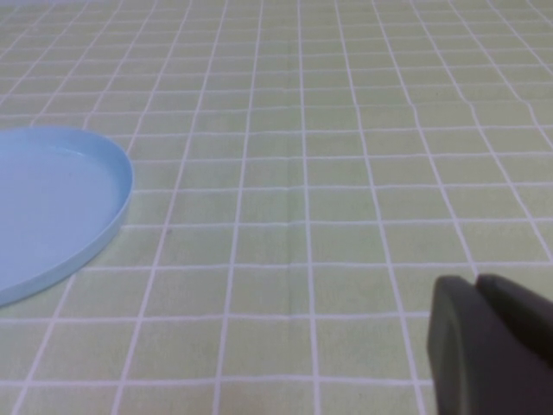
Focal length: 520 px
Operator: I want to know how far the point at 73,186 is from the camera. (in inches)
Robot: Somewhere near 15.9 in.
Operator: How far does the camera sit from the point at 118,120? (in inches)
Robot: I'd say 19.2 in.
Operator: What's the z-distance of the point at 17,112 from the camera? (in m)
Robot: Close to 0.505 m.
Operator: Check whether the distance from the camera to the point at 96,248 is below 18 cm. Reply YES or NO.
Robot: NO.
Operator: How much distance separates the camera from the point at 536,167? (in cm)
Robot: Around 40.6 cm.
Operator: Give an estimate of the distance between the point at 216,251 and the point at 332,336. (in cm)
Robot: Best guess: 10.0 cm.
